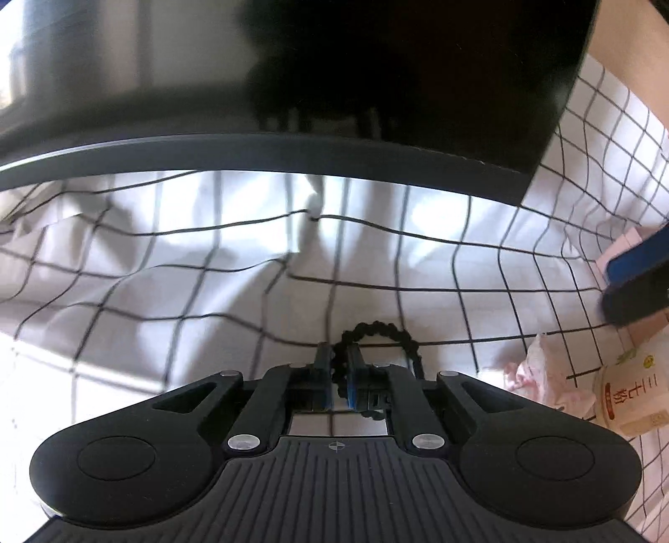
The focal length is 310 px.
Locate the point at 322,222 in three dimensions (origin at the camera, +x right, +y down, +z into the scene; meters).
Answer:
(-0.009, -0.034, 0.194)

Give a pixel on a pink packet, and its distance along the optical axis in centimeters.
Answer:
[540, 376], 14.4 centimeters

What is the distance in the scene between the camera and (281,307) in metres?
0.17

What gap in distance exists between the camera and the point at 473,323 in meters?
0.21

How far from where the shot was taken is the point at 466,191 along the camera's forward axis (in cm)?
13.8

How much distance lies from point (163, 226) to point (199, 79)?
12.3 cm

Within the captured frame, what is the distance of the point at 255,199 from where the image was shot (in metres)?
0.19

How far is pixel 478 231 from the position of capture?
22.6cm

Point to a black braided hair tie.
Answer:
(379, 330)

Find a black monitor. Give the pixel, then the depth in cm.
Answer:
[293,84], 10.0 cm

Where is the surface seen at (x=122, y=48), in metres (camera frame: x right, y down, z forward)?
(-0.083, -0.089, 0.075)

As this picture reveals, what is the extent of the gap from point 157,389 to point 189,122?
112 millimetres

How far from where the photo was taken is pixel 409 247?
217 mm

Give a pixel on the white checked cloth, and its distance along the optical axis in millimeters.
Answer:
[209,272], 165 millimeters

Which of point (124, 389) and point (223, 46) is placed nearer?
point (223, 46)

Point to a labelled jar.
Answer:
(627, 397)

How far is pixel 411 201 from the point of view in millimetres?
215

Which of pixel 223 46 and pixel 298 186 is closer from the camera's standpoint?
pixel 223 46

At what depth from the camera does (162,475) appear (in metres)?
0.04

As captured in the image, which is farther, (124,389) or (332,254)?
(332,254)

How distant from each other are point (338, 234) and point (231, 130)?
0.10 metres

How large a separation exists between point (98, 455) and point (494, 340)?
227mm
